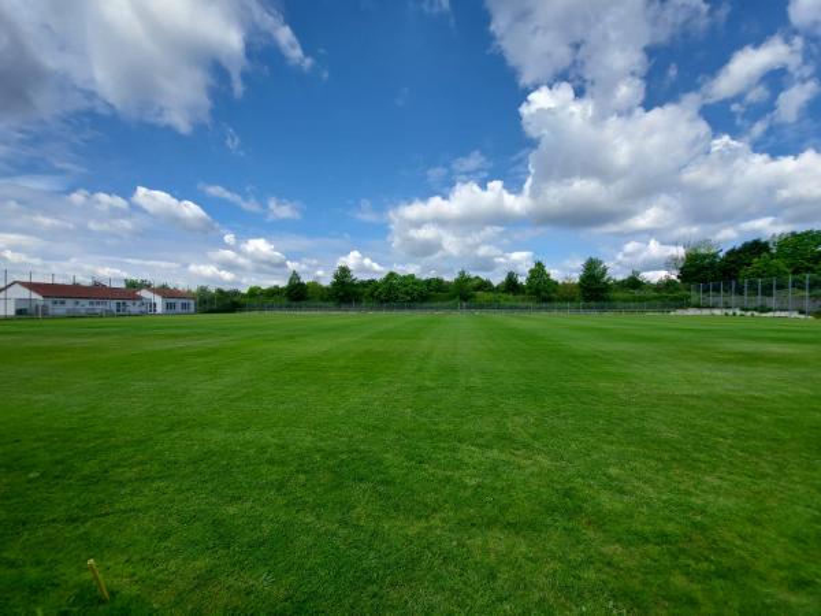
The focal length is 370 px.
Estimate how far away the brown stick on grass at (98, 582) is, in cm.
242.6
